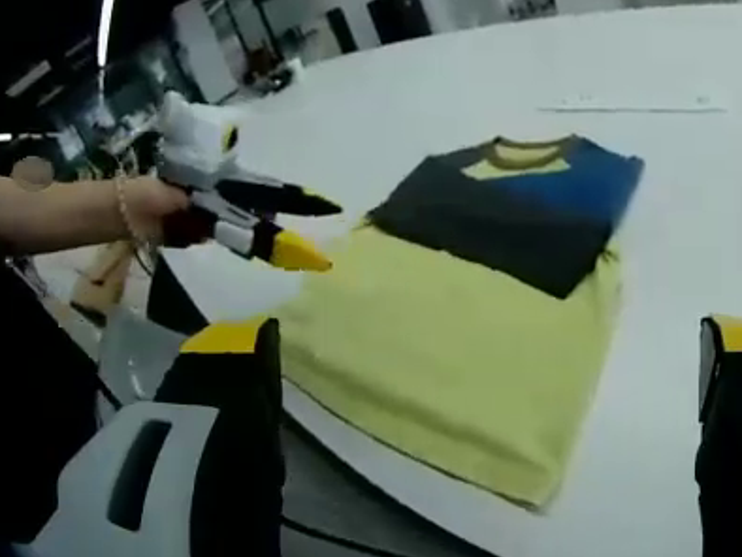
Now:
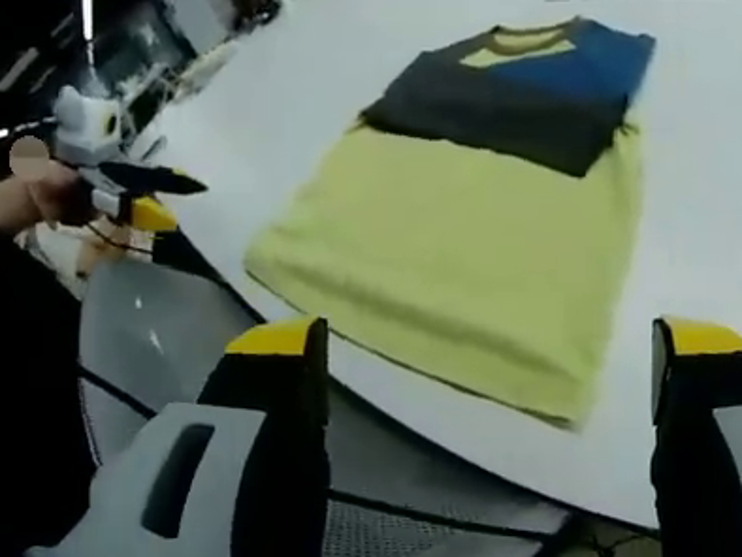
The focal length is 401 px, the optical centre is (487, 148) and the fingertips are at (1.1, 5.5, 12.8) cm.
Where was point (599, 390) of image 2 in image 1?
[565, 481]
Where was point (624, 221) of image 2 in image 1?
[599, 339]
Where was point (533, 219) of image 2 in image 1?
[518, 334]
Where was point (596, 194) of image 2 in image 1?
[575, 314]
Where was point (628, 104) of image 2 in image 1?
[611, 231]
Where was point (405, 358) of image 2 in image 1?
[394, 441]
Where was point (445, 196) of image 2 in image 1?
[441, 306]
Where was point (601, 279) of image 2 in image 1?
[573, 390]
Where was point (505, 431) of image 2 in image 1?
[480, 509]
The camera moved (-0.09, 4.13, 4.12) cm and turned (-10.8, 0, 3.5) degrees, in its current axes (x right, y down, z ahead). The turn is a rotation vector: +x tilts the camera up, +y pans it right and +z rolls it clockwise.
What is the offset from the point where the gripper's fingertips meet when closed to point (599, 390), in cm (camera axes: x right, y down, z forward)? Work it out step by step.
In image 1: (565, 481)
Lens distortion: too large to triangulate
Depth ≈ 18.9 cm
Right of the camera ≈ 6.3 cm
Down from the camera ≈ 13.6 cm
Offset = (right, down, depth) − fingertips = (6.3, 13.6, 18.9) − (1.1, 5.5, 12.8) = (5.2, 8.1, 6.1) cm
Between the fingers? no
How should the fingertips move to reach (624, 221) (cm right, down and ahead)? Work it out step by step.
In image 1: (599, 339)
Lens distortion: too large to triangulate
Depth ≈ 26.6 cm
Right of the camera ≈ 9.6 cm
Down from the camera ≈ 5.1 cm
Offset = (right, down, depth) − fingertips = (9.6, 5.1, 26.6) − (1.1, 5.5, 12.8) = (8.5, -0.4, 13.8) cm
Between the fingers? no
